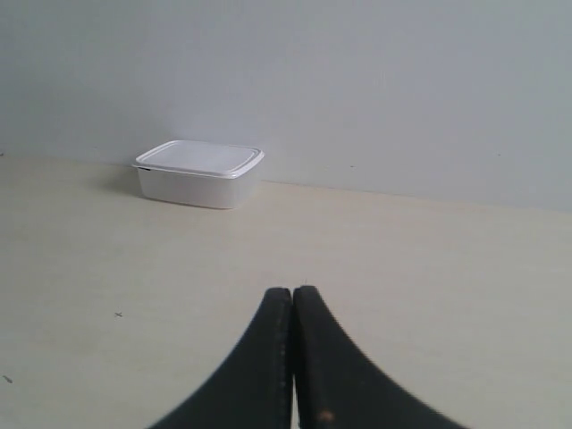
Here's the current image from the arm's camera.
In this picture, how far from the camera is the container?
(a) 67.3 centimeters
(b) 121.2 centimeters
a
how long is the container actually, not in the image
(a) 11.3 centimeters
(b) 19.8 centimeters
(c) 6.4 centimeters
b
